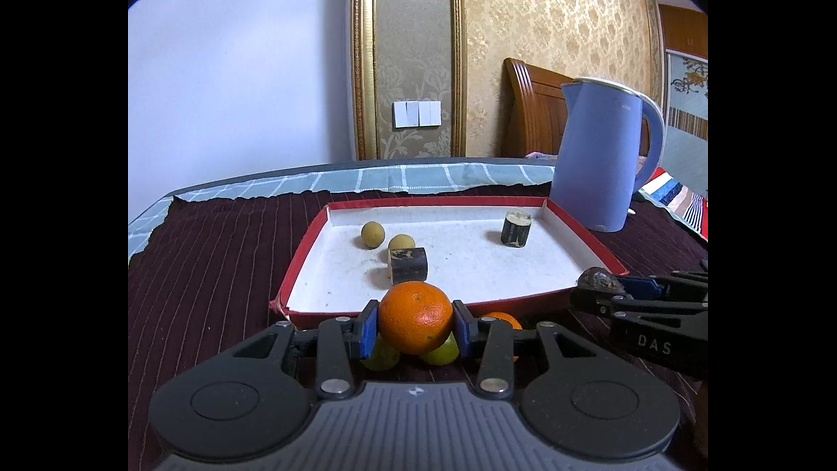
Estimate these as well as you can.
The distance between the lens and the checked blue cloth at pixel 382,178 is 54 centimetres.
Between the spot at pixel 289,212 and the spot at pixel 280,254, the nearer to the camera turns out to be the spot at pixel 280,254.
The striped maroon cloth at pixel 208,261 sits 29 centimetres from the camera.
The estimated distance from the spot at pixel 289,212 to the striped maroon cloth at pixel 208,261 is 16 centimetres.
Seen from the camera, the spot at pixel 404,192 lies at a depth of 44 centimetres.
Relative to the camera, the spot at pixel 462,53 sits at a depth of 79 centimetres.
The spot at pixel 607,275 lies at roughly 17 centimetres from the camera.
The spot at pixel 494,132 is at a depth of 107 centimetres.
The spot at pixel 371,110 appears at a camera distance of 78 centimetres.
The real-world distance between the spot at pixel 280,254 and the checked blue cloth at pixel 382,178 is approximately 29 centimetres.
